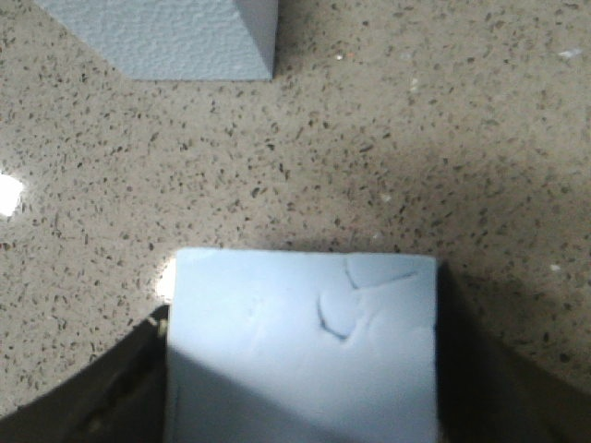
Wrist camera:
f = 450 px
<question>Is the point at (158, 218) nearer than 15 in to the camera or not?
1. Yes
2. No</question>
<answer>1</answer>
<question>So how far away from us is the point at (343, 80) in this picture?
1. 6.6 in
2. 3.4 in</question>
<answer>1</answer>
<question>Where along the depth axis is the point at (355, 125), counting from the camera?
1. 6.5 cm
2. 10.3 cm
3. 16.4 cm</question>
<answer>3</answer>
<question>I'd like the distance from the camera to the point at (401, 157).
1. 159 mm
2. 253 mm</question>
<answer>1</answer>
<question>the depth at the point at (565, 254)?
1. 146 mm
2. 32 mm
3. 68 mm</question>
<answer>1</answer>
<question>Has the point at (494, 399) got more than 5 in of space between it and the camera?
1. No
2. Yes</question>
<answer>1</answer>
